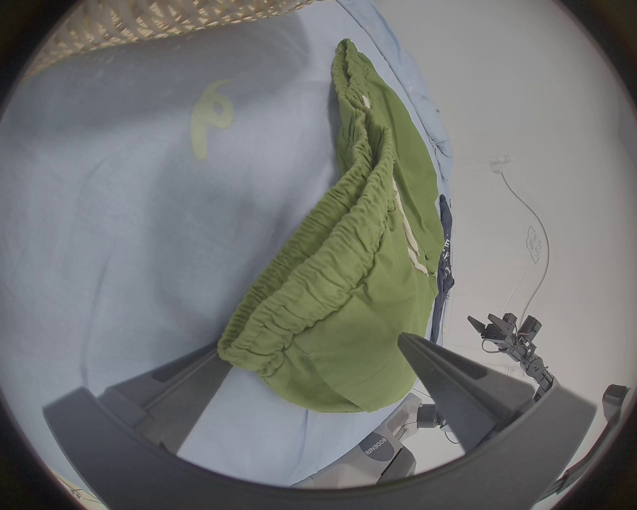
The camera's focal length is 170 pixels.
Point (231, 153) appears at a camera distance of 7 centimetres.
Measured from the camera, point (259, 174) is 9 centimetres away.
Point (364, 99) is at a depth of 11 centimetres.
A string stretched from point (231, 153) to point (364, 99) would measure 12 centimetres.
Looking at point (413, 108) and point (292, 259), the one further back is point (413, 108).
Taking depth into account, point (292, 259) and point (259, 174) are 5 centimetres apart.
